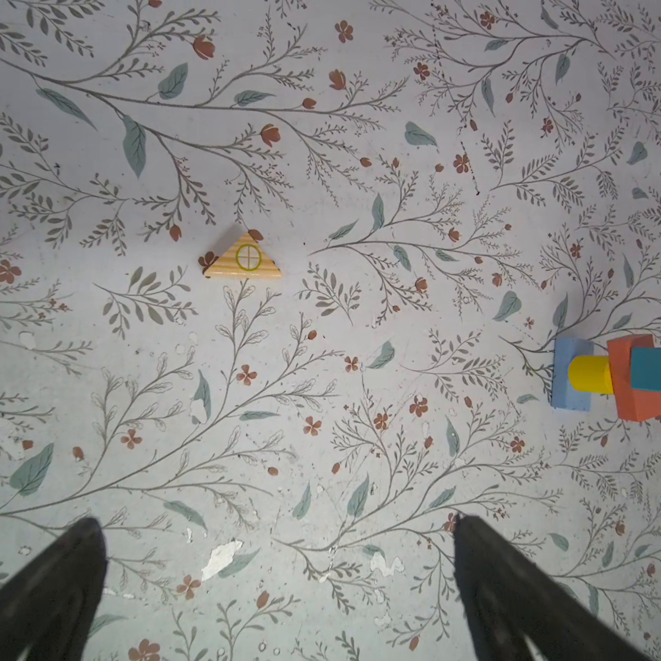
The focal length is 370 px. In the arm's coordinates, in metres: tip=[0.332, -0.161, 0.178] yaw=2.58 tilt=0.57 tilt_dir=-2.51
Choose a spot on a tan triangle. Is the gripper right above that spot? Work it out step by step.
Tan triangle: pixel (243, 263)
Spot straight below the gripper: (223, 418)
Gap right in the image ≈ 0.011 m
Gap up in the image ≈ 0.103 m
Image right, in the arm's axes = (cos(yaw), sin(yaw)) = (cos(2.58), sin(2.58)) = (-0.846, 0.533)
Image up, in the arm's axes = (-sin(yaw), cos(yaw)) = (-0.533, -0.846)
Move = gap right × image right + gap up × image up = 0.011 × (-0.846, 0.533) + 0.103 × (-0.533, -0.846) = (-0.064, -0.081) m
New position = tip + move = (0.332, -0.161) + (-0.064, -0.081) = (0.268, -0.242) m
Distance to move = √((-0.064)² + (-0.081)²) = 0.103 m
Lined up (within 0.02 m)? 0.103 ≥ 0.02, so no
